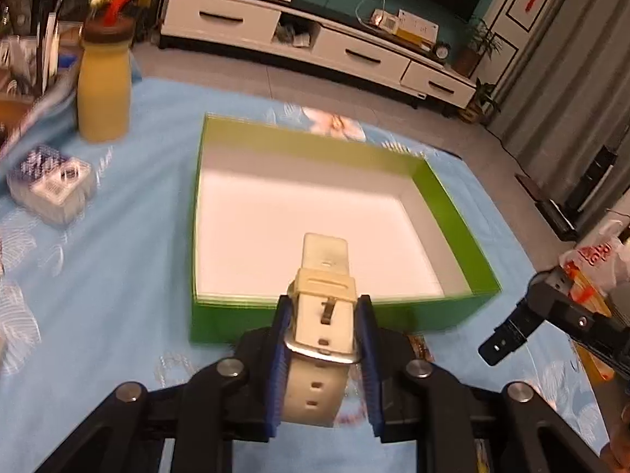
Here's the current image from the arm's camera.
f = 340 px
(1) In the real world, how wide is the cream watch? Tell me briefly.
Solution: 0.8 inches
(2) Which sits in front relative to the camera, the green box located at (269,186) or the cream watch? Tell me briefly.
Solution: It looks like the cream watch is nearer.
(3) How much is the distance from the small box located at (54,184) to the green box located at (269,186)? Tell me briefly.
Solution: 9.2 inches
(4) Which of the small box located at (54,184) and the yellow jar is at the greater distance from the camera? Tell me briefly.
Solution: The yellow jar is the more distant one.
